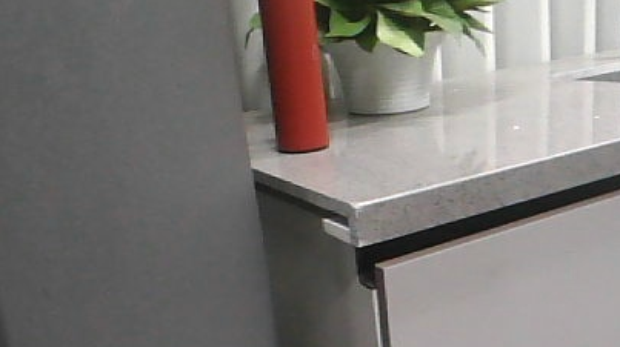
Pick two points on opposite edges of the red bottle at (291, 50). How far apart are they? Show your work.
True size ≈ 6.8 cm
Opposite edges: (265, 54), (320, 46)
Apparent size = sqrt((320 - 265)^2 + (54 - 46)^2) = 56 px
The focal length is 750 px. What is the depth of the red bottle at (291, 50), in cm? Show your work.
Depth = focal length * true size / apparent size = 750 * 6.8 / 56 = 91.1 cm
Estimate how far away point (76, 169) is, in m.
0.54
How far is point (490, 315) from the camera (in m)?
0.87
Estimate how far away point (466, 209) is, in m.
0.77
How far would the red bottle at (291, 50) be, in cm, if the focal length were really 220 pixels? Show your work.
Depth = focal length * true size / apparent size = 220 * 6.8 / 56 = 26.7 cm
